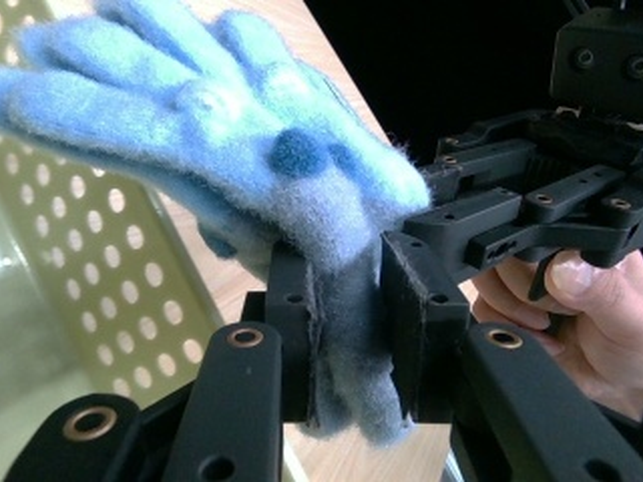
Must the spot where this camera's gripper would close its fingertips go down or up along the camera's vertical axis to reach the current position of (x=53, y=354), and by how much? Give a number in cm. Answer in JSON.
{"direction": "down", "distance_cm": 4.0}

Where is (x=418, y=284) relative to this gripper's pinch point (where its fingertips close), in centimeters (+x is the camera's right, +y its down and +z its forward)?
(1.0, 0.0, -3.9)

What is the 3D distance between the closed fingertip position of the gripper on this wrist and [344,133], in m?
0.035

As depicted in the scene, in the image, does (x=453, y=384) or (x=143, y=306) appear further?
(x=143, y=306)

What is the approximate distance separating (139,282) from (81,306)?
1.50 inches

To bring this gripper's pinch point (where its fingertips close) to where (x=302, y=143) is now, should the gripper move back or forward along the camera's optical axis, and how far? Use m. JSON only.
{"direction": "back", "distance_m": 0.022}

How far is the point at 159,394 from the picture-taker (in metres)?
0.162

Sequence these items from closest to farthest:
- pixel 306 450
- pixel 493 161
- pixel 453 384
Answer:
pixel 453 384 → pixel 493 161 → pixel 306 450

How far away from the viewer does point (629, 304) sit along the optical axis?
169mm

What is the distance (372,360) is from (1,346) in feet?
0.517

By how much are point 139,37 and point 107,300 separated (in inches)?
4.26

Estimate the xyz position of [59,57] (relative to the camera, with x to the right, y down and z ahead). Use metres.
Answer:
(-0.053, -0.037, 0.087)

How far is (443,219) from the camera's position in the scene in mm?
113

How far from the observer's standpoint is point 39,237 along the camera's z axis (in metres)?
0.180

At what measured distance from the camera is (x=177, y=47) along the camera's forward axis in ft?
0.311

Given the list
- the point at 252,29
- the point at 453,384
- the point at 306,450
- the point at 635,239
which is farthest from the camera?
the point at 306,450

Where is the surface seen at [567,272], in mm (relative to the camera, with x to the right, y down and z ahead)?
(83, 10, 148)

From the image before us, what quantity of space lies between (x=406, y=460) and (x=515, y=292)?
0.639 feet

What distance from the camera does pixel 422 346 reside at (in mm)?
70

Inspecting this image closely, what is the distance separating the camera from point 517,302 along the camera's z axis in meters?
0.195

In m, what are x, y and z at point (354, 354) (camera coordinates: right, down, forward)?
(0.006, 0.022, 0.086)

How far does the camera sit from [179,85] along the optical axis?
88mm

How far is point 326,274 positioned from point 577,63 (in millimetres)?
151

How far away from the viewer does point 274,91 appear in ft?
0.322

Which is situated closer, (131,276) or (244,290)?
(131,276)

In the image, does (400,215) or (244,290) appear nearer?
(400,215)

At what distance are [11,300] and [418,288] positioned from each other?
7.00 inches
